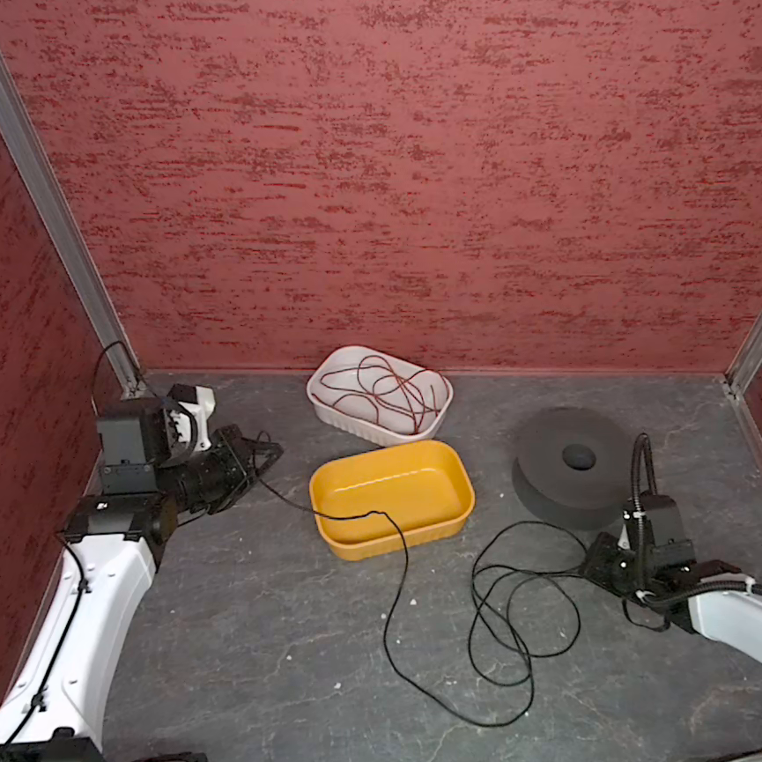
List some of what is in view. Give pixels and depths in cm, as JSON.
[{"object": "black cable", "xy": [456, 718], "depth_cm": 83.7}, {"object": "yellow plastic tray", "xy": [425, 490], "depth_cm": 106.8}]
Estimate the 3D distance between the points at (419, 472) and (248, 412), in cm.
35.2
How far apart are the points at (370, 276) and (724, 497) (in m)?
0.702
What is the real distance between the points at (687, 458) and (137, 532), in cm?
92.4
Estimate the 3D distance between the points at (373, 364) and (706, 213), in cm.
60.3
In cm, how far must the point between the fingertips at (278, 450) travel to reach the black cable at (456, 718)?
42.0
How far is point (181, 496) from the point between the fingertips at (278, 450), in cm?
16.1
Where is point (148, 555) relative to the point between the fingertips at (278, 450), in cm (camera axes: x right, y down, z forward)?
-6.6, 8.6, -24.1
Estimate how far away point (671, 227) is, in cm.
101.7
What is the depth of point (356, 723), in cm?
84.1
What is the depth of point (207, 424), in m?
0.726
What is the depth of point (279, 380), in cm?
123.6
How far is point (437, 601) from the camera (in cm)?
95.0
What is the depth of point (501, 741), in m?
0.826
